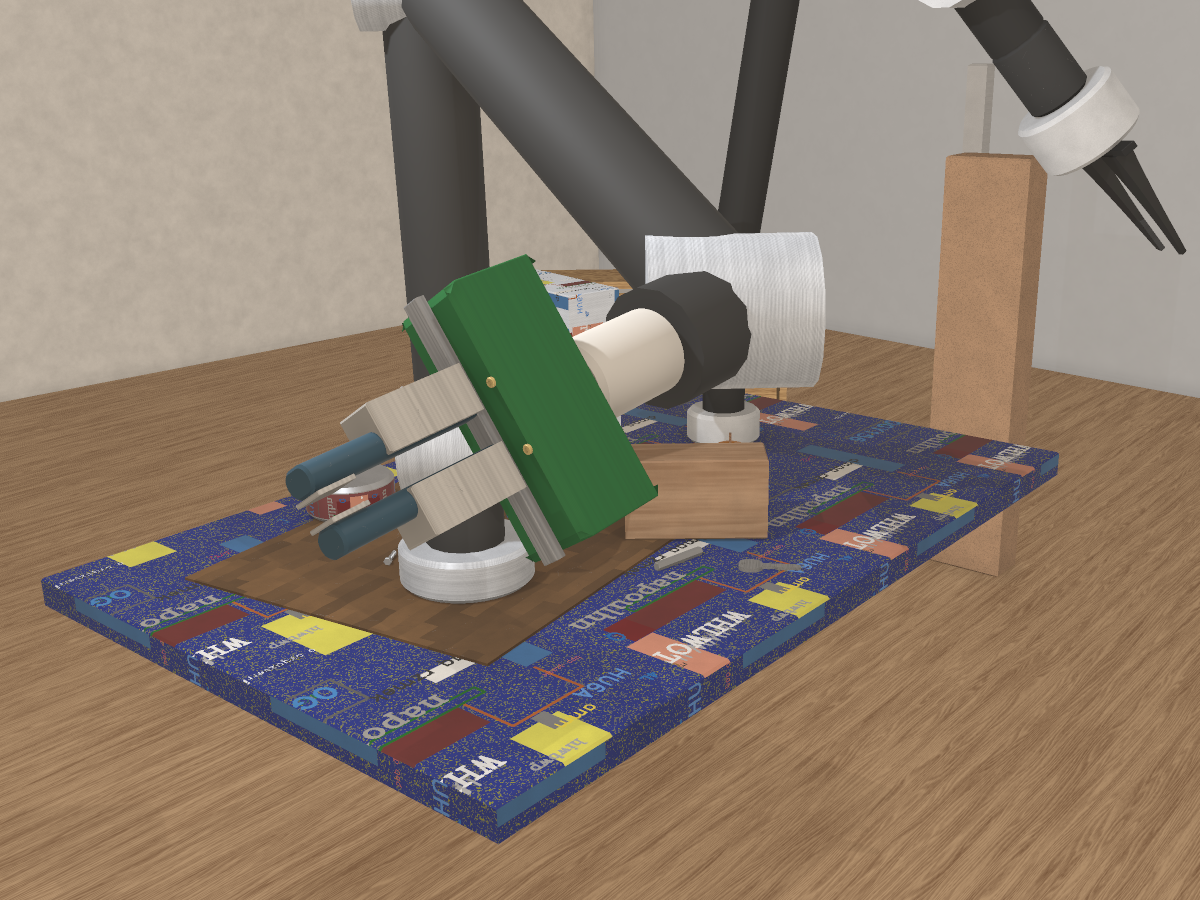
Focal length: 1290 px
If you stretched a string from the block at 703,492 straight to the key at 759,566, how long would it be? Answer in cm. Format: JSON
Answer: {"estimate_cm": 9.0}
Please report the distance between the lens and pixel 105,678. Answer in cm. Format: JSON
Answer: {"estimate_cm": 236.7}
Pixel 425,363 to pixel 213,621, how far? Answer in cm. Format: JSON
Answer: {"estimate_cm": 50.1}
Pixel 630,21 or the block at 703,492: which one is farther away from the camera? Format: JSON
Answer: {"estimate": "pixel 630,21"}
